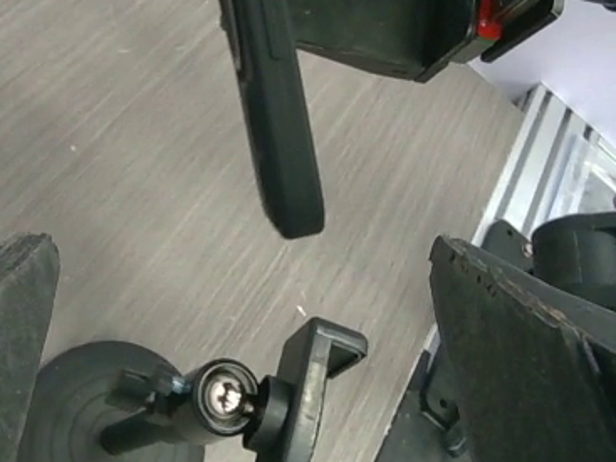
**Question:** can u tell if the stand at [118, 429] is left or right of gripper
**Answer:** Should be left.

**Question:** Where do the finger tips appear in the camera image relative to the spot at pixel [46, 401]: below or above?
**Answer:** In the camera image, the finger tips are above the spot at pixel [46, 401].

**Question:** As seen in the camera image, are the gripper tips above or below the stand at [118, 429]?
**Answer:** In the camera image, the gripper tips are above the stand at [118, 429].

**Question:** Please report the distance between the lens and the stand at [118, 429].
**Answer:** Somewhere near 33.4 cm.

